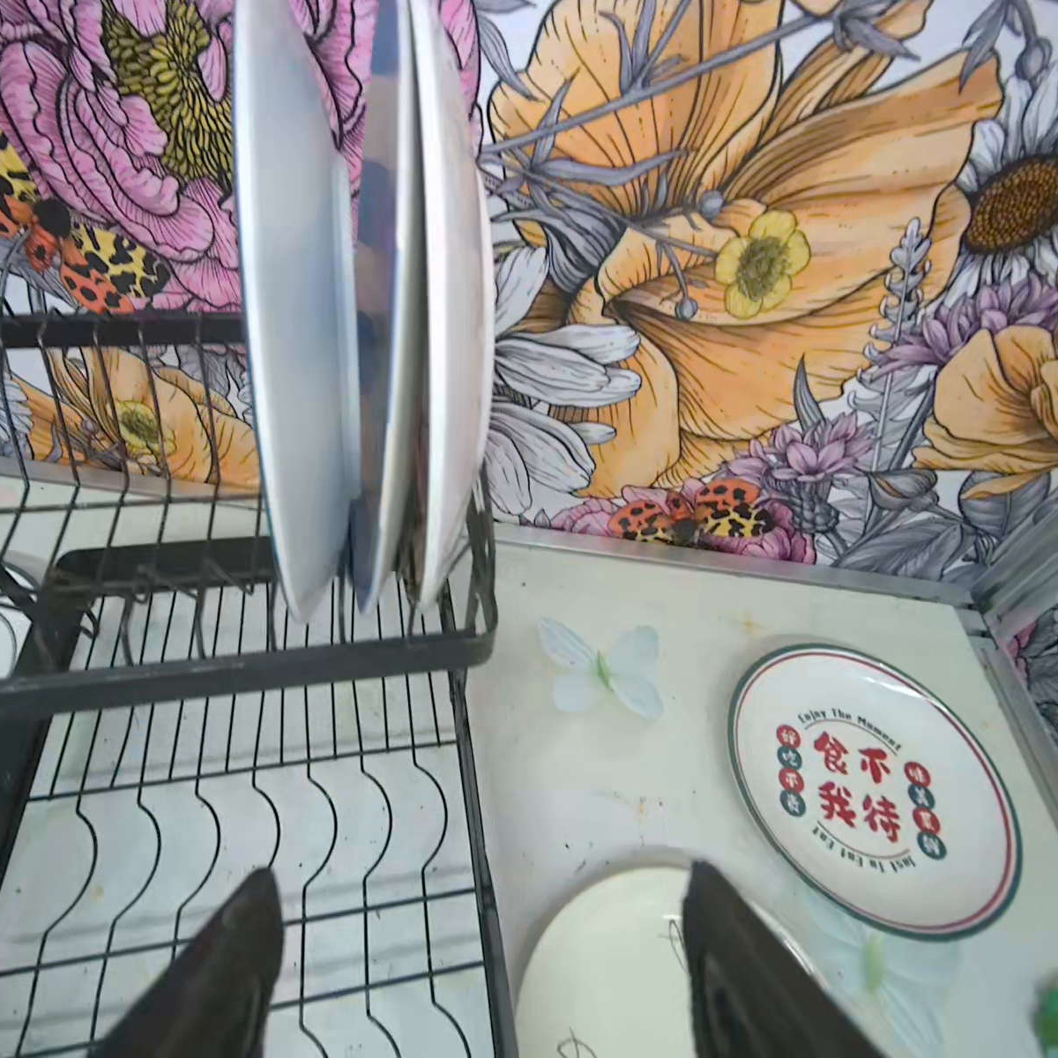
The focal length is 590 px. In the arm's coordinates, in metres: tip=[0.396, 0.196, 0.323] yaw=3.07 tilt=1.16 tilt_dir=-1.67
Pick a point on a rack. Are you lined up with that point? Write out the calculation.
Rack: at (331, 769)
Where the gripper would land if lowered vertically: (444, 1035)
Error right in the picture: about -0.082 m
Error up in the picture: about 0.138 m
Picture right, in the arm's axes = (cos(yaw), sin(yaw)) = (cos(3.07), sin(3.07)) = (-0.997, 0.072)
Picture up, in the arm's axes = (-sin(yaw), cos(yaw)) = (-0.072, -0.997)
Move = error right * picture right + error up * picture up = -0.082 * (-0.997, 0.072) + 0.138 * (-0.072, -0.997) = (0.072, -0.143) m
New position = tip + move = (0.396, 0.196) + (0.072, -0.143) = (0.468, 0.053) m
Length of the move = sqrt(0.072^2 + (-0.143)^2) = 0.160 m
Lined up (within 0.02 m)? 0.160 >= 0.02, so no
